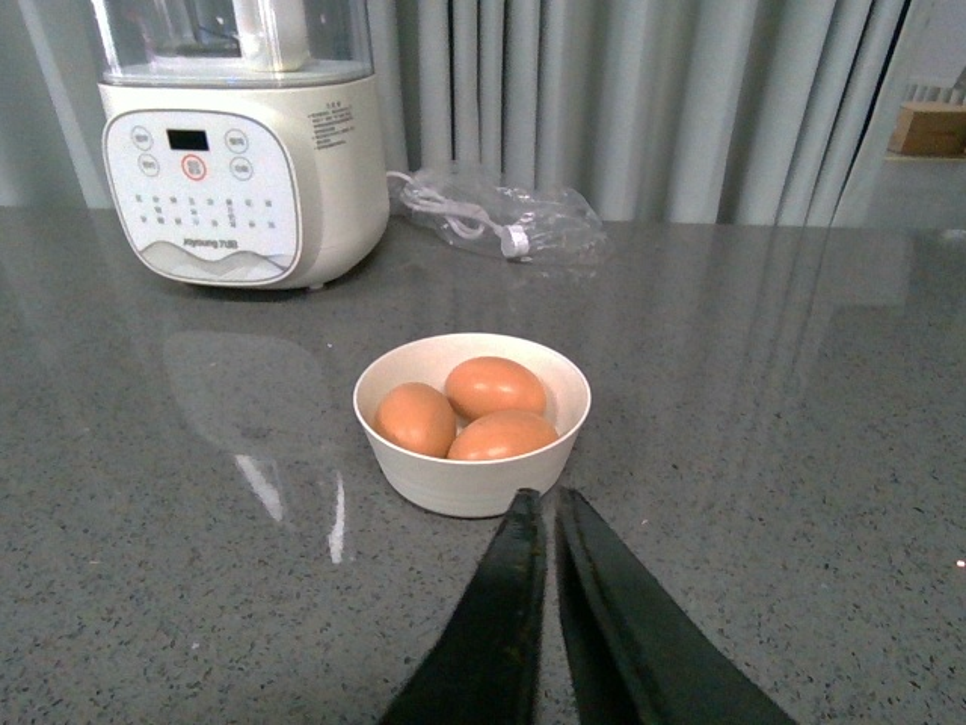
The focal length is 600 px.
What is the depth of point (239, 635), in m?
0.233
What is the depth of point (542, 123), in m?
0.665
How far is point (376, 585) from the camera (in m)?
0.255
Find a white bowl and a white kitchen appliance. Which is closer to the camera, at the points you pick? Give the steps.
White bowl: pixel (468, 490), depth ~ 26.6 cm
White kitchen appliance: pixel (243, 136), depth ~ 41.9 cm
Compare the depths: 26.6 < 41.9
Closer to the camera: white bowl
